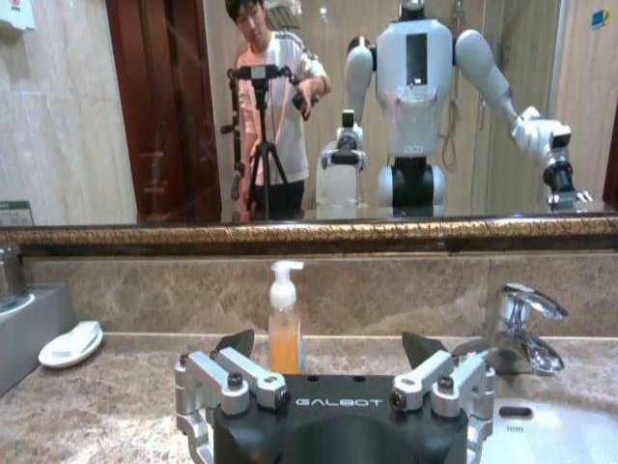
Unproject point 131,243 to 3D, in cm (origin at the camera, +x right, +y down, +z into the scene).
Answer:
(-35.4, 1.1, 61.0)

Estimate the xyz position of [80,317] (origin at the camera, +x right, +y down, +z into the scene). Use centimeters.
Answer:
(-48.4, 12.8, 64.9)

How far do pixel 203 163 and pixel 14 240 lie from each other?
1.36m

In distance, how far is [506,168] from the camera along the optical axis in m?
2.53

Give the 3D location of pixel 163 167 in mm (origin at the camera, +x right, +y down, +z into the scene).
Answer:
(-916, -312, 1919)

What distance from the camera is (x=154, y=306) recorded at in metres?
0.63

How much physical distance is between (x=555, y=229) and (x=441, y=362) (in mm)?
521

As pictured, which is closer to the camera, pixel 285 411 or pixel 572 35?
pixel 285 411

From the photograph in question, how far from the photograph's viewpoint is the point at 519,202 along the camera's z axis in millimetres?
2408

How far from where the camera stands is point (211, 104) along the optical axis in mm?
1886

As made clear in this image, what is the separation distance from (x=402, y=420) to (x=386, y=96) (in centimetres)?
116.3

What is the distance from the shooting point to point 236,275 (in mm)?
602

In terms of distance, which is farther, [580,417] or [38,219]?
[38,219]

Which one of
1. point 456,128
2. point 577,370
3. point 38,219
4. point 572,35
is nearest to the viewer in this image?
point 577,370

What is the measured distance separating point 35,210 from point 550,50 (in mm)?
2727

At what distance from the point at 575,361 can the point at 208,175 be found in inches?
73.26

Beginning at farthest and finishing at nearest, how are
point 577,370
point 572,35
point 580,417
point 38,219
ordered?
1. point 572,35
2. point 38,219
3. point 577,370
4. point 580,417

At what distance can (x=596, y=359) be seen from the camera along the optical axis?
50.9 cm

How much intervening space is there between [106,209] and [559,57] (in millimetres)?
2535

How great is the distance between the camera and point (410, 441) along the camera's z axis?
0.336 ft

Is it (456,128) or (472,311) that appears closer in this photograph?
(472,311)

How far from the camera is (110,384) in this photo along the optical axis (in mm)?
525

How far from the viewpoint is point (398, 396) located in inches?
4.64
